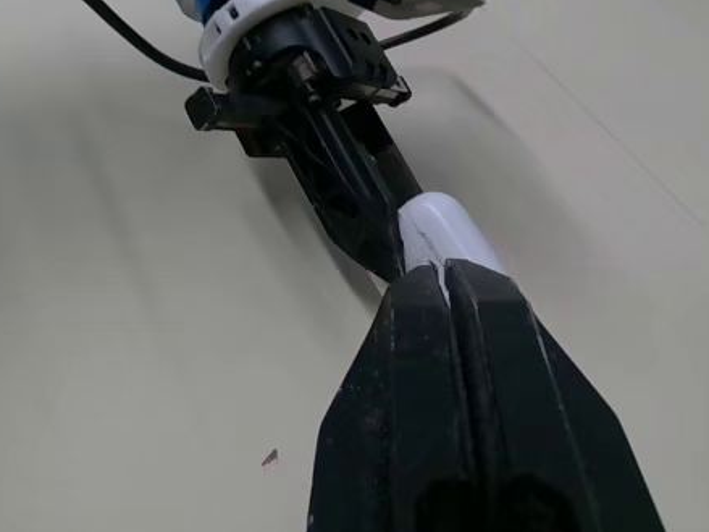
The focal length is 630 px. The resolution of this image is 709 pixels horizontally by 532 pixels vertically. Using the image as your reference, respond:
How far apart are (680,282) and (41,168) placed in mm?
298

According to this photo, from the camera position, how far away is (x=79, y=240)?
10.80 inches

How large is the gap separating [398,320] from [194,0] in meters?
0.23

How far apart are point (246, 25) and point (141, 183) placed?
0.10 metres

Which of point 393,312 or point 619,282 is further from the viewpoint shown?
point 619,282

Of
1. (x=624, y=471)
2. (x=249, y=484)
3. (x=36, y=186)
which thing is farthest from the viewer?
(x=36, y=186)

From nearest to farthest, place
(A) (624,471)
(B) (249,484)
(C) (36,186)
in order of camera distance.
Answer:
(A) (624,471) → (B) (249,484) → (C) (36,186)

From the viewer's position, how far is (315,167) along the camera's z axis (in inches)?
9.24

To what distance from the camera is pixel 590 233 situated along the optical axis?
11.53 inches

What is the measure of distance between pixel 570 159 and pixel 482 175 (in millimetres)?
52

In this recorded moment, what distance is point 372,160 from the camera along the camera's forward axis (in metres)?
0.23

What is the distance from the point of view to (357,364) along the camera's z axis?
0.07 meters

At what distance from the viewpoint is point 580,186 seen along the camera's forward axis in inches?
12.27

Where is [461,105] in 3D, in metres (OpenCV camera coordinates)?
(0.059, -0.089, 0.344)

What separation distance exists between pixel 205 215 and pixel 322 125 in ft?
0.27

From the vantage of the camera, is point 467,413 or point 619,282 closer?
point 467,413

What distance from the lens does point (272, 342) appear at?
9.74 inches

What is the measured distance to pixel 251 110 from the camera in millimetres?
230

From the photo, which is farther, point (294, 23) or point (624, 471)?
point (294, 23)

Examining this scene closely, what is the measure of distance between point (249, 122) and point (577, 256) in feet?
0.52

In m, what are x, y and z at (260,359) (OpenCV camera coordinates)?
(-0.035, 0.035, 0.243)

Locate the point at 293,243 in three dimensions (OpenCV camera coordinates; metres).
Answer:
(-0.026, -0.010, 0.277)

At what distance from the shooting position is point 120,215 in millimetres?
283
